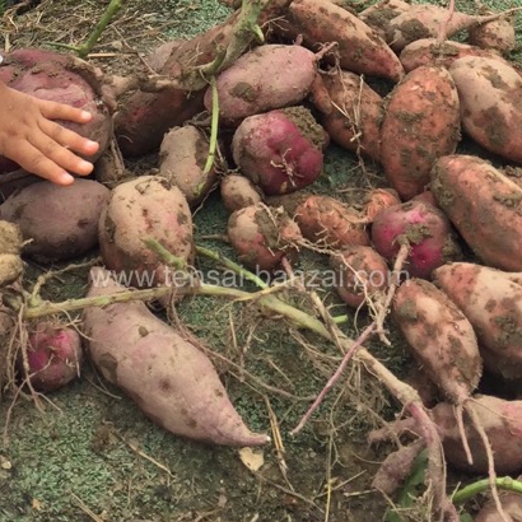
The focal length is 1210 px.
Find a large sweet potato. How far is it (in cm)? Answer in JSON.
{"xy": [161, 369], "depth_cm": 91.7}
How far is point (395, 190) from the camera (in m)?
1.08
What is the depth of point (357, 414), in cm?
94.4
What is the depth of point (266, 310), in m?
0.95
